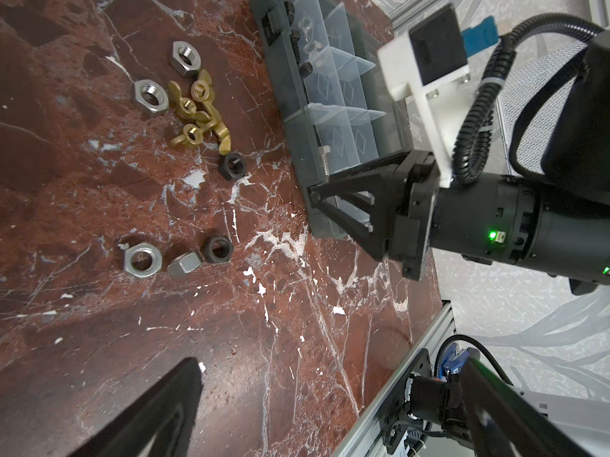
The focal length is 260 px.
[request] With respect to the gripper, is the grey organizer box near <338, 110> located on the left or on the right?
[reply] right
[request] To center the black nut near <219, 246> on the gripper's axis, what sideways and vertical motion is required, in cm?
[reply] left by 11 cm and down by 4 cm
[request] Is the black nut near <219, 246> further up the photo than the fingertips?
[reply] yes
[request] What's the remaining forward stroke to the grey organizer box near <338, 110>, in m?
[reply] 0.30 m
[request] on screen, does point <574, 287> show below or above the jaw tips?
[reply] above
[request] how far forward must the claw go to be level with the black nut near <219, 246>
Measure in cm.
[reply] 15 cm
